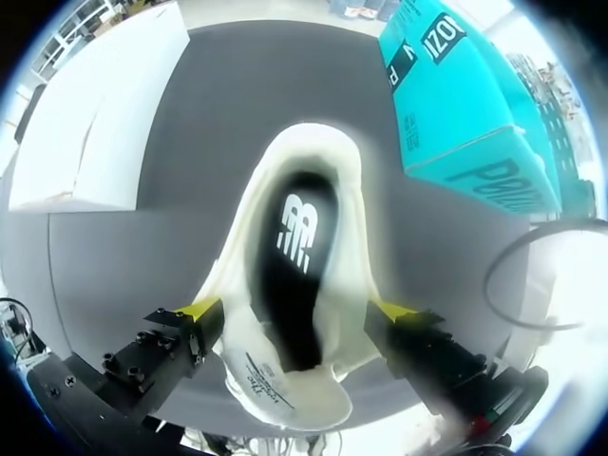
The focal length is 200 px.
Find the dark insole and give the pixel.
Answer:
(290,257)

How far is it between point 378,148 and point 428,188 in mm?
88

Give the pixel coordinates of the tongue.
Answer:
[286,385]

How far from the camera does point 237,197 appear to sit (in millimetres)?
191

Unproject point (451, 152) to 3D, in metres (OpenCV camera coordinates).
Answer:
(0.140, -0.070, 0.133)

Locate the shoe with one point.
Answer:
[299, 286]

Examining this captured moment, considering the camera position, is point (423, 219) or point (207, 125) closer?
point (207, 125)

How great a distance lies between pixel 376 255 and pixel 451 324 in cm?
20.9

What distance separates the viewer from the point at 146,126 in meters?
0.167

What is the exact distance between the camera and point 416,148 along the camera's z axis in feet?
0.593

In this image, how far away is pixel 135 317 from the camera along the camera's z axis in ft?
0.565

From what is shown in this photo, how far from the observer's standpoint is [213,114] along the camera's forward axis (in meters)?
0.187

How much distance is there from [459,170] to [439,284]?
15.6cm

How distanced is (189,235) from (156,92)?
0.633ft

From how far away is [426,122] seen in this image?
0.158 m

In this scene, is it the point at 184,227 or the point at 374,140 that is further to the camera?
the point at 374,140

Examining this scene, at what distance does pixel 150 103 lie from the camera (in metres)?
0.158

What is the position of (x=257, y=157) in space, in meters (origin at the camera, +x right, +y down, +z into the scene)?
(-0.041, -0.074, 0.194)

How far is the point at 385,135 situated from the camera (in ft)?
0.697
